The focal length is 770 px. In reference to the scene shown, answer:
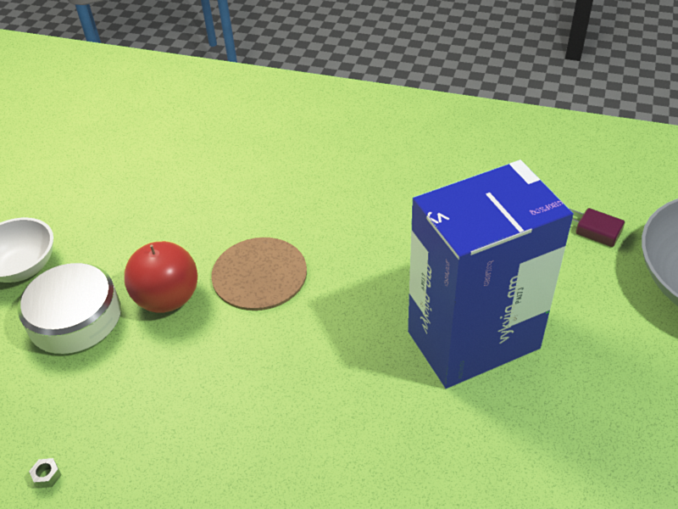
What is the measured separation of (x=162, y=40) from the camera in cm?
273.2

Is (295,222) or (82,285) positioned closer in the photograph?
(82,285)

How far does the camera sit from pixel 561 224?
0.552 metres

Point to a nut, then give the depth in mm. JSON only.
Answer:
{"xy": [42, 467], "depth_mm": 605}

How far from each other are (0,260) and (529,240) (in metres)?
0.519

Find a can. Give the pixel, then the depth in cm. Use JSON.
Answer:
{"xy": [69, 308], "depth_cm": 67.7}

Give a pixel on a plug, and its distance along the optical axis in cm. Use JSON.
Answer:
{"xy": [598, 226], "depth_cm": 74.3}

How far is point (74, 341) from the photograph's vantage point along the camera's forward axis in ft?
2.203

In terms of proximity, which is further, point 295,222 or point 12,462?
point 295,222

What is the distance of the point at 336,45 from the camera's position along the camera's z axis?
2659 millimetres

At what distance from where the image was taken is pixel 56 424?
0.637 metres

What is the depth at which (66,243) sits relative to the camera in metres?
0.783

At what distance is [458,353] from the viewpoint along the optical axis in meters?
0.613

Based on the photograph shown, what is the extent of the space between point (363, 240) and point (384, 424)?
0.209 metres

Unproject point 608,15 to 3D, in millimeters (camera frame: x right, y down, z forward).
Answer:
(949, -841, 2713)

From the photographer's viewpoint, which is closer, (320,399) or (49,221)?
(320,399)

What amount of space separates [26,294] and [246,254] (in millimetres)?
203

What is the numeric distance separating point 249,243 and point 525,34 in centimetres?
215.9

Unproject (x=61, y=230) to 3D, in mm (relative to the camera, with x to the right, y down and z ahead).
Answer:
(-287, -25, 797)

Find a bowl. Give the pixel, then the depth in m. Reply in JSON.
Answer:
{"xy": [24, 248], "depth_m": 0.775}

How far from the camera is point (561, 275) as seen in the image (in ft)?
2.376
